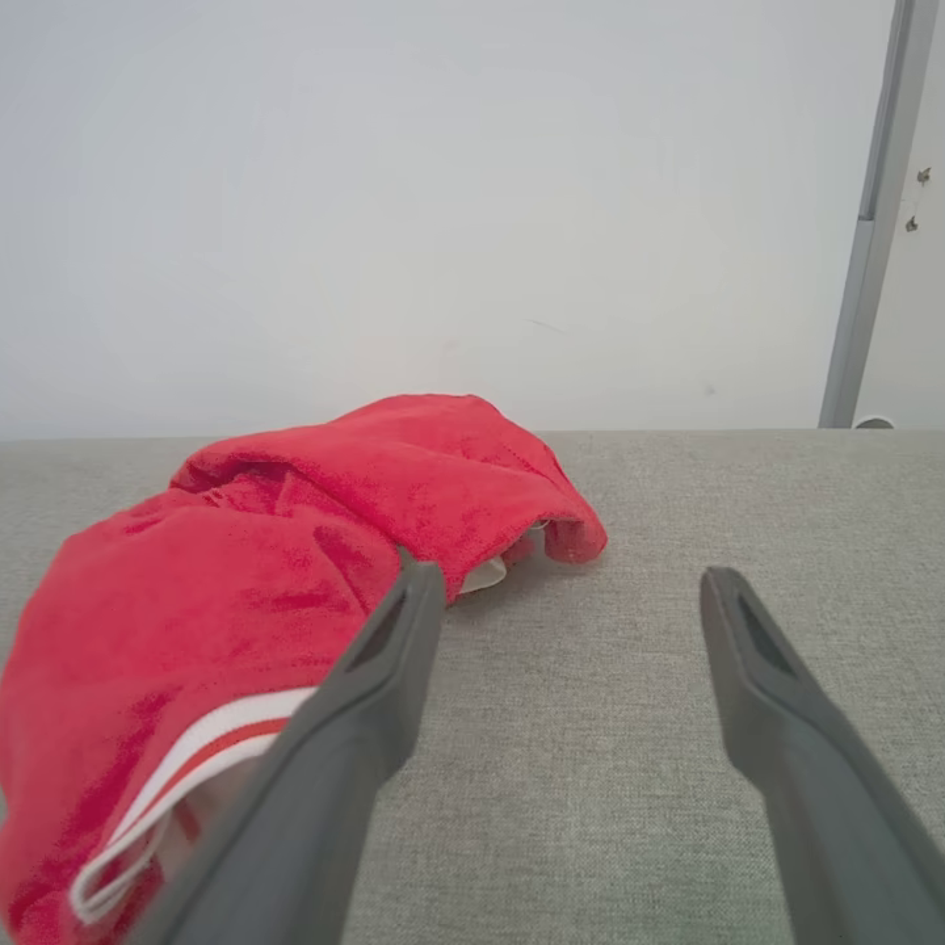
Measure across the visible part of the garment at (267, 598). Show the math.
Actual span ~ 20.0 cm
Edges: (7, 806), (499, 414)
Span in the image = sqrt((499 - 7)**2 + (806 - 414)**2) = 629 px
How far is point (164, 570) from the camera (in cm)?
17.6
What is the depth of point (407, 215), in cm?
47.8
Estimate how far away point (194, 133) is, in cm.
45.0
